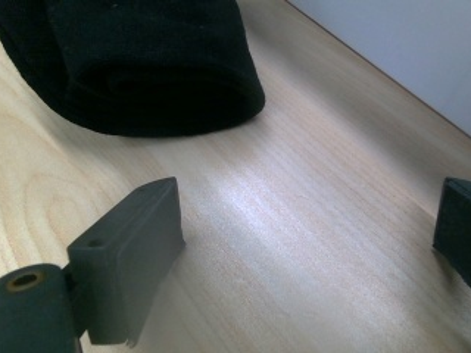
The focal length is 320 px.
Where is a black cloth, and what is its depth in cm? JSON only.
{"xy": [137, 65], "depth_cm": 8.7}
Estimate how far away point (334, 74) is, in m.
0.14
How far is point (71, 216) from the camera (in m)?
0.11
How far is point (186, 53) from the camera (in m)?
0.09
